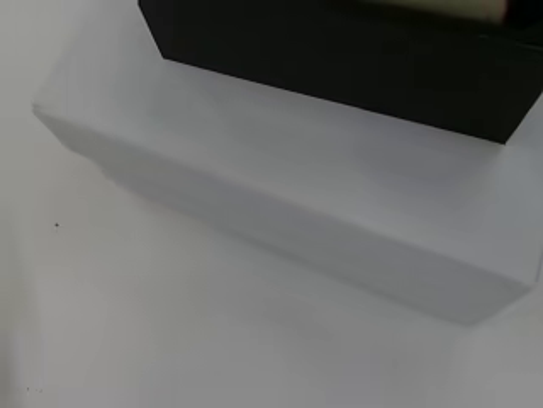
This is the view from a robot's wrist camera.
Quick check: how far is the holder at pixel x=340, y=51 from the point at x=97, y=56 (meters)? Approx. 0.151 meters
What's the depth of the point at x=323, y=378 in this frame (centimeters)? Approx. 33.0 centimeters
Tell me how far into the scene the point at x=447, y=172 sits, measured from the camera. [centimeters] Approx. 26.2 centimeters
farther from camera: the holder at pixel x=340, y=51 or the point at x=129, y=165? The point at x=129, y=165
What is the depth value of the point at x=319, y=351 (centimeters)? Approx. 33.6 centimeters
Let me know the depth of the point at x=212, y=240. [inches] Approx. 14.5 inches
